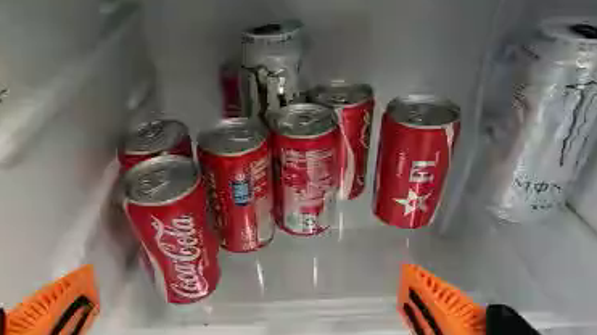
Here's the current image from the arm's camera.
If the arm picks up the silver can located at (570, 73) and sets it down on the red can located at (419, 126), is its sideways motion in the image leftward?

Yes.

To move the red can located at (419, 126) onto the spot of the silver can located at (570, 73) by the shortest path, which way does it go in the image, right or left?

Right.

Looking from the bottom of the picture upward, is the red can located at (419, 126) seen earlier than the silver can located at (570, 73)?

Yes.

Ranking the objects by how close they appear to the image's bottom edge, closest first, does the silver can located at (570, 73) rank above the red can located at (419, 126)?

No.

